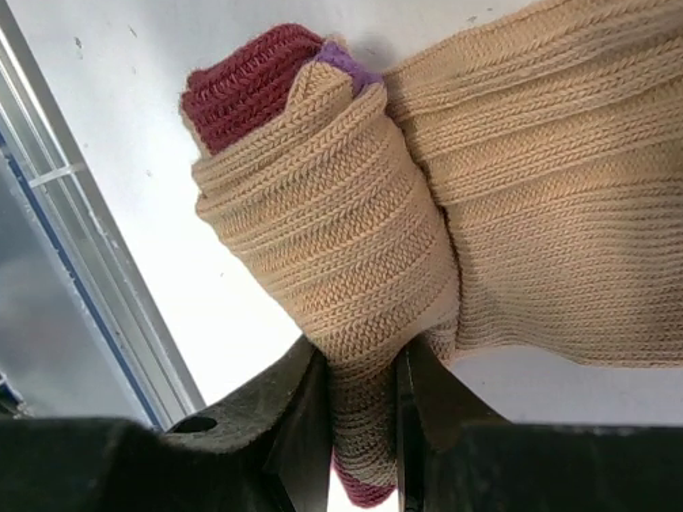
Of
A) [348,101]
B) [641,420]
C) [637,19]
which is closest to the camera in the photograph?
[637,19]

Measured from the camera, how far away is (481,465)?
3.2 cm

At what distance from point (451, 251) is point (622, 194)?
37mm

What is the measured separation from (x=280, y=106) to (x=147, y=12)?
0.107 metres

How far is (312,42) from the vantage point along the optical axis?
10.2cm

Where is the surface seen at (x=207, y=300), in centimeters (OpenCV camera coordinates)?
(-5.9, 2.0, 24.3)

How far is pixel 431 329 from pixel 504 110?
0.160 feet

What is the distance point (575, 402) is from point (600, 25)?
0.093 metres

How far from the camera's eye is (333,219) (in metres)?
0.100

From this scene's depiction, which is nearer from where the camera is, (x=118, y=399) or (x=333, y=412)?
(x=333, y=412)

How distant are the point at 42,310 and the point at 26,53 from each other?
241 millimetres

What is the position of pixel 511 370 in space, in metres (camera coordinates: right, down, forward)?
(0.046, 0.031, 0.141)

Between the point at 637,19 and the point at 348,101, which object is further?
the point at 348,101

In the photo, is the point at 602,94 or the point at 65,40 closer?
the point at 602,94

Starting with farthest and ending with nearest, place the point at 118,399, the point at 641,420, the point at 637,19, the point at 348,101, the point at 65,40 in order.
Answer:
1. the point at 118,399
2. the point at 65,40
3. the point at 641,420
4. the point at 348,101
5. the point at 637,19

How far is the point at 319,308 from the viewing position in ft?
0.350

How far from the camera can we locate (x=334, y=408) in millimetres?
83

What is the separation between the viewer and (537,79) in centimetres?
9.0

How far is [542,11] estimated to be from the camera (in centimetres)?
8.5

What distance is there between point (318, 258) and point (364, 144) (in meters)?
0.023

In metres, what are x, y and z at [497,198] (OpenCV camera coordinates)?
(0.032, -0.012, 0.106)

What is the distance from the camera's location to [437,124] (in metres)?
0.106

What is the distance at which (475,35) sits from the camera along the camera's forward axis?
9.5 cm
